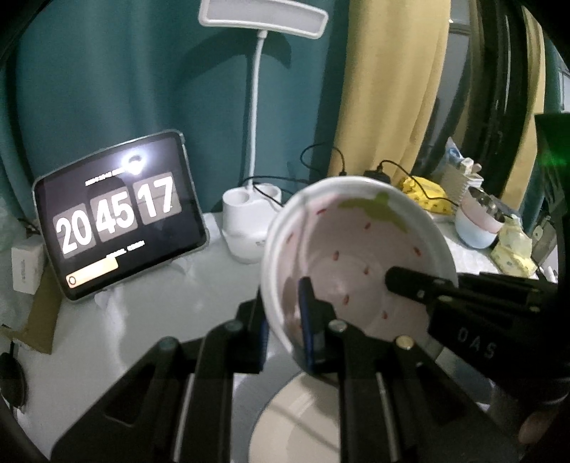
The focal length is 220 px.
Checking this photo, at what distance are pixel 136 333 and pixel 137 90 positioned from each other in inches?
12.96

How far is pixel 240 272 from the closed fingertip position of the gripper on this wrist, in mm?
174

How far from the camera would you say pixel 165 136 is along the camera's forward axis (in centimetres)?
25.5

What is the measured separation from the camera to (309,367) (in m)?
0.068

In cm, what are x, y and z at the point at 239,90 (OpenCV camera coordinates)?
(-6.0, -18.8, 24.8)

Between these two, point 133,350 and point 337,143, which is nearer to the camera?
point 133,350

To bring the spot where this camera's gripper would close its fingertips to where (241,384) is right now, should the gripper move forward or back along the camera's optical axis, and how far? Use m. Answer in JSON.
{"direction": "forward", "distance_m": 0.045}

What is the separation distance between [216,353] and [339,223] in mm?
115

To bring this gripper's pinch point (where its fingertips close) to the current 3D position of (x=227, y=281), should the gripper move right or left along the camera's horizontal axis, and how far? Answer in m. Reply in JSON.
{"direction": "left", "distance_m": 0.074}

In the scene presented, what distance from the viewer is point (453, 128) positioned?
925 mm

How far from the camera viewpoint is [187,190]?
0.284m

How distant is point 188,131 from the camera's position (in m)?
0.279

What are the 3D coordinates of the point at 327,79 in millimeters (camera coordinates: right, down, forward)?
(78, -267, 315)

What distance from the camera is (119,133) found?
0.783 feet

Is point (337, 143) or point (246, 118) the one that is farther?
point (337, 143)

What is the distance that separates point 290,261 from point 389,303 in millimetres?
79

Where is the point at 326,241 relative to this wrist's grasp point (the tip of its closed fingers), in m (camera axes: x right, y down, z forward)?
(0.030, -0.027, 0.020)

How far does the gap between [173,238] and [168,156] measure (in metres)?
0.115

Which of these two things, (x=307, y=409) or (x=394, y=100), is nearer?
(x=307, y=409)

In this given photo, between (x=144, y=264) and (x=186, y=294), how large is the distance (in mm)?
75

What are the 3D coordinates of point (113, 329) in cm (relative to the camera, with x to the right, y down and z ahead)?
(-21.0, 12.4, 18.8)

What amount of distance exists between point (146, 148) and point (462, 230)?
584 millimetres

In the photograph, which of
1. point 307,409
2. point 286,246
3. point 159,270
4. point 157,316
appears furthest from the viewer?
point 159,270

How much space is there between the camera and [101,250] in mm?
214

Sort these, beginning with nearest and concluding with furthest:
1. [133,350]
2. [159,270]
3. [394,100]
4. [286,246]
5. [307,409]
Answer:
[286,246], [307,409], [133,350], [159,270], [394,100]

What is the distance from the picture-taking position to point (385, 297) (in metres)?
0.141

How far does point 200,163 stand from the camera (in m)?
0.312
